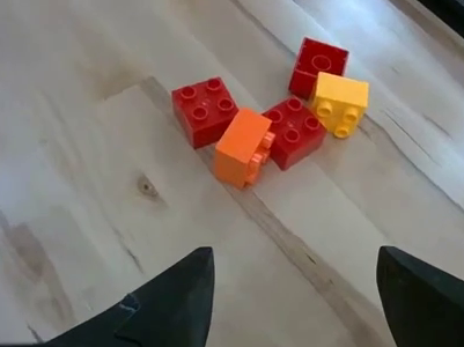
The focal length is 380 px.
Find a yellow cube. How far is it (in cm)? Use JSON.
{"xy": [341, 93], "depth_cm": 22.3}
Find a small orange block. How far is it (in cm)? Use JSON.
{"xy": [243, 146], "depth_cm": 19.9}
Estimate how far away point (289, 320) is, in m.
0.20
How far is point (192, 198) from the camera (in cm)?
21.7
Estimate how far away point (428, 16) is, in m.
0.31
